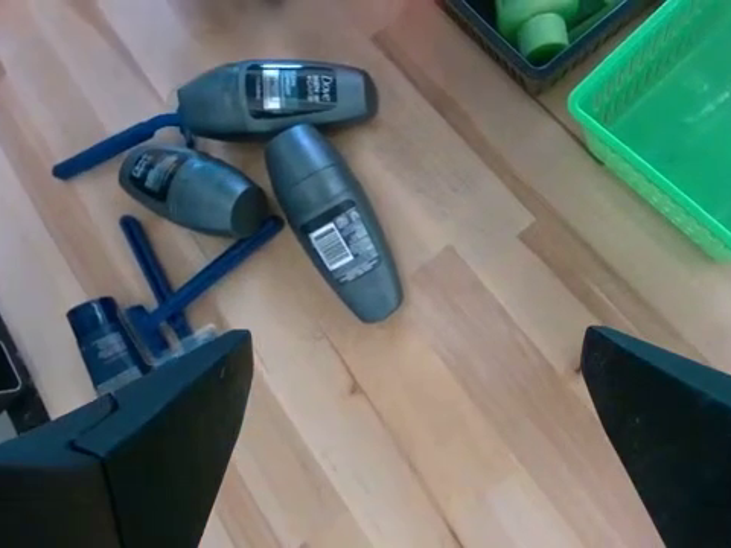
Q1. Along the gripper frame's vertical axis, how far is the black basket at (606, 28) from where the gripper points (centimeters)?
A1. Go 8.1 cm up.

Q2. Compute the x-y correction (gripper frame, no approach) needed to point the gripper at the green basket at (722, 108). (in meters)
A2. You'd move 0.163 m right and 0.046 m up.

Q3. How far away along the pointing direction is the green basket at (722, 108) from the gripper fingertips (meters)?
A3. Around 0.169 m to go.

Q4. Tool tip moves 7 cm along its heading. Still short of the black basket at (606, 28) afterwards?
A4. Yes

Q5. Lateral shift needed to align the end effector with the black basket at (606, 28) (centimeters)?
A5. Something like 9.3 cm right.

